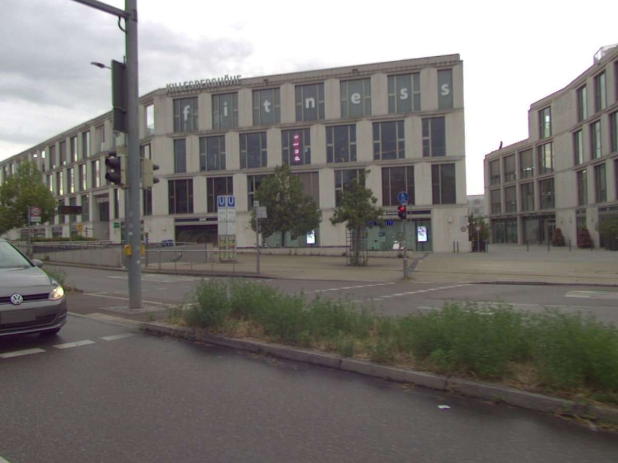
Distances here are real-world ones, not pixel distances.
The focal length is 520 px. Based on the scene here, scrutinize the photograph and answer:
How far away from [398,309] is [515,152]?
62165 millimetres

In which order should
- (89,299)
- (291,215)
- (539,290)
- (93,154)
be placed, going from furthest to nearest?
1. (93,154)
2. (291,215)
3. (539,290)
4. (89,299)

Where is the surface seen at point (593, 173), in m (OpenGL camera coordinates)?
(26.15, 5.23, -49.61)

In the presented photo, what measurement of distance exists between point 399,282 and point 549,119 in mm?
49071

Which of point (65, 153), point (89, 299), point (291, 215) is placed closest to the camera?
point (89, 299)

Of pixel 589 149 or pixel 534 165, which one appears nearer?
pixel 589 149

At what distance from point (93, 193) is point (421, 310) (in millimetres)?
58595

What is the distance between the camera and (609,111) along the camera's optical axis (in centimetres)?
4563

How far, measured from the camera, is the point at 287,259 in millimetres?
32751

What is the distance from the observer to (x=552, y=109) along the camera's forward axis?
58205 mm

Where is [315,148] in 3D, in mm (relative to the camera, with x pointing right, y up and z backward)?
(476, 7402, -46936)

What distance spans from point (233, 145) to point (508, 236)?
133ft

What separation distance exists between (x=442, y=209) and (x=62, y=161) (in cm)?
5285

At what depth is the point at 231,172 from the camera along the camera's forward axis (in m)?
48.6

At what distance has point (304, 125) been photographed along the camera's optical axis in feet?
155

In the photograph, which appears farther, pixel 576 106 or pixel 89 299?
pixel 576 106

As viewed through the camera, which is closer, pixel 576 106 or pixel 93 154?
pixel 576 106

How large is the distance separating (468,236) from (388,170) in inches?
337

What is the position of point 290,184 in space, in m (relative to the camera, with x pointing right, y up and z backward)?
(-1.47, 3.47, -38.78)

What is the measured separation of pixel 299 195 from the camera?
3881 cm

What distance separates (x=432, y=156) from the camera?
4498 centimetres

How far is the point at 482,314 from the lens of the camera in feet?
32.8

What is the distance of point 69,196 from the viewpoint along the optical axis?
6677 cm
